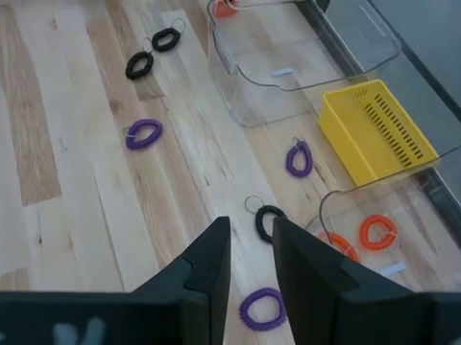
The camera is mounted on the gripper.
1. Suppose the purple keychain at pixel x=134, y=144 stays put and the orange-red spring keychain at pixel x=377, y=245 is blown toward it. Would the orange-red spring keychain at pixel x=377, y=245 drift to the right in the photo?
No.
2. To put a marker next to the orange-red spring keychain at pixel x=377, y=245 on the side nearest the purple keychain at pixel x=134, y=144, should it go on the left or right of the orange-red spring keychain at pixel x=377, y=245 in the photo?
Left.
3. Suppose the image is rotated 180 degrees. Which of the purple keychain at pixel x=134, y=144 or the orange-red spring keychain at pixel x=377, y=245 would end up nearer the bottom edge?
The purple keychain.
